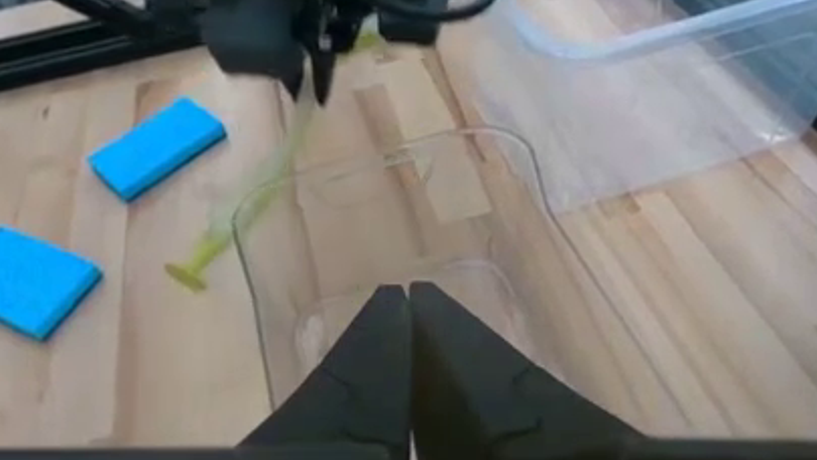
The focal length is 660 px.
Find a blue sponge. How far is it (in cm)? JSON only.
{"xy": [21, 279], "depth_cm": 46.7}
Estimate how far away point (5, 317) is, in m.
0.445
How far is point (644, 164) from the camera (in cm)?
44.5
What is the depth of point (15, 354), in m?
0.440
